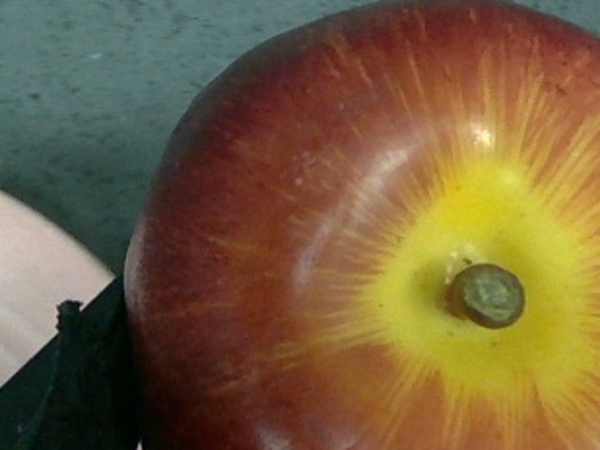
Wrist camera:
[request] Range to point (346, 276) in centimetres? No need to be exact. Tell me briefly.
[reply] Somewhere near 8 centimeters.
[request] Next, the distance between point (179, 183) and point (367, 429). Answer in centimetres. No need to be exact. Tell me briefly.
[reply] Estimated: 3 centimeters.
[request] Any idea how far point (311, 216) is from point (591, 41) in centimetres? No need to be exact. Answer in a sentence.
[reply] It comes to 4 centimeters.
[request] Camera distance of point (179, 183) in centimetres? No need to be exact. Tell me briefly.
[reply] 8 centimeters or so.
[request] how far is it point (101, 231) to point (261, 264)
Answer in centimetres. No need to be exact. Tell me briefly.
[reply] Approximately 16 centimeters.
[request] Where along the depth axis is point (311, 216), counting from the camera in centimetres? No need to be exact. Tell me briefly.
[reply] Approximately 8 centimeters.
